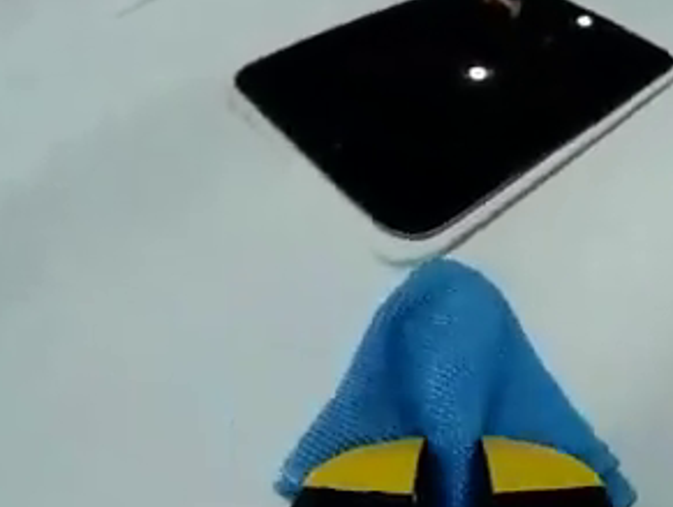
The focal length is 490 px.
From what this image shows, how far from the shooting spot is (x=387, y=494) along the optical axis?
0.279 feet

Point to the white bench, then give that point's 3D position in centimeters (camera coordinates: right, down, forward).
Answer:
(17, 258), at (-16.5, 0.5, 21.1)

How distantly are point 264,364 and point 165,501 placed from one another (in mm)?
59

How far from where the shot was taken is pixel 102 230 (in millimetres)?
212

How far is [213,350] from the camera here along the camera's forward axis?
169mm

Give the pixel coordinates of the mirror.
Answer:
[454,96]

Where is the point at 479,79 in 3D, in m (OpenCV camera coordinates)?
(0.072, -0.090, 0.233)

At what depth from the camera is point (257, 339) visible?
16.9 centimetres

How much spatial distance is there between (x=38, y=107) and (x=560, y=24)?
0.367m

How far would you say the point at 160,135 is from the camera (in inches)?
9.77

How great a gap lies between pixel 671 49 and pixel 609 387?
251mm

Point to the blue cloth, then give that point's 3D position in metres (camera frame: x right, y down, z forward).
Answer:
(454, 362), at (0.031, 0.030, 0.128)

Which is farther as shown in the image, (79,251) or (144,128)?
(144,128)

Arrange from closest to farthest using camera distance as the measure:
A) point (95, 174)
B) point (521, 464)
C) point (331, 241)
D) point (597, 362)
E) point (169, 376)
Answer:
point (521, 464) → point (597, 362) → point (169, 376) → point (331, 241) → point (95, 174)

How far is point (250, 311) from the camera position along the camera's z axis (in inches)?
6.94

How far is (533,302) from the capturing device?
16.1 centimetres

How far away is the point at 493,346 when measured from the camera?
0.131 meters

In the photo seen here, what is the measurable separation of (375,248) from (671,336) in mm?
115

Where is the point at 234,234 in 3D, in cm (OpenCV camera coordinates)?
(-4.2, -0.7, 19.9)

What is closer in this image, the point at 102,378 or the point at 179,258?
the point at 102,378
